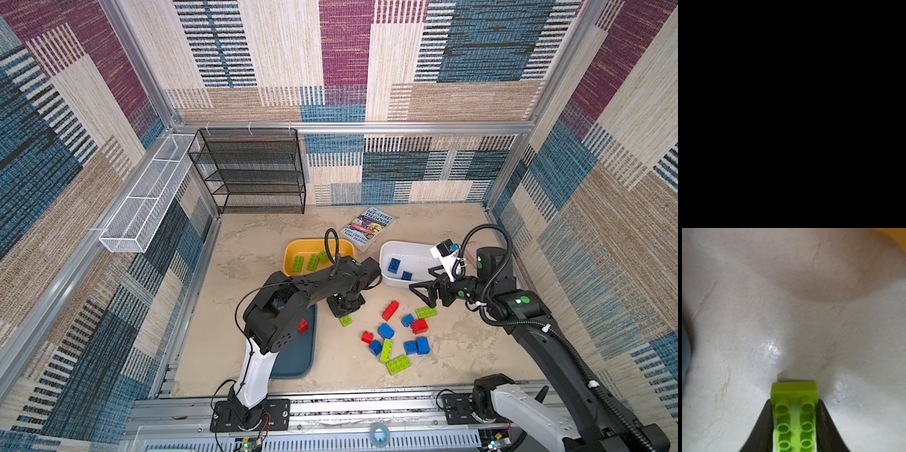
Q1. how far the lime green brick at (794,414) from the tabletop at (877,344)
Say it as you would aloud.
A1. seven centimetres

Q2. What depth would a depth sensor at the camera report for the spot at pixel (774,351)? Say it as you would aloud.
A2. nine centimetres

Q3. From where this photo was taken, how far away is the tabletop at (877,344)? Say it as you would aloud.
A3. eight centimetres

